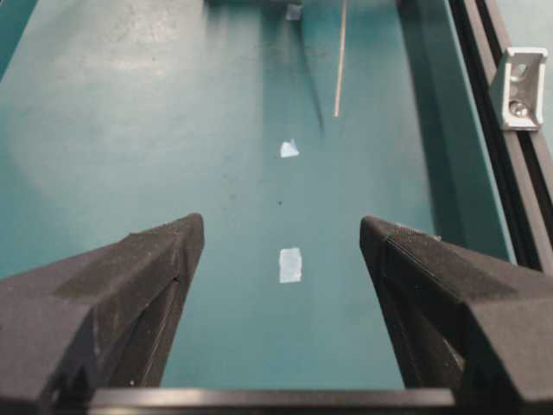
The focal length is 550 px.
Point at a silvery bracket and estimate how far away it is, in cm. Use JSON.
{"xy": [518, 82], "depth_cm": 26.7}
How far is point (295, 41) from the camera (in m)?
0.354
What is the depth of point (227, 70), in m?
0.337
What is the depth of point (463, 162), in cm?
29.5
